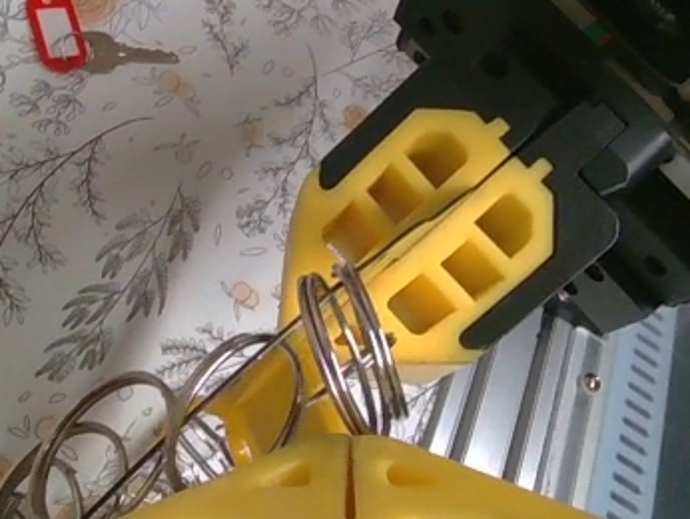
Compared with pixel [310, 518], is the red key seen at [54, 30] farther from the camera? yes
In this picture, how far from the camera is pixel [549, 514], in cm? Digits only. 7.3
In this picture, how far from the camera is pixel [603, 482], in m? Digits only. 0.403
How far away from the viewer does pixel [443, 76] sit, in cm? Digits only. 15.8
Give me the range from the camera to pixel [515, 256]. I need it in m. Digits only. 0.154
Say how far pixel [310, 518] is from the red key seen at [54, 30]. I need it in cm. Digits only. 34.9
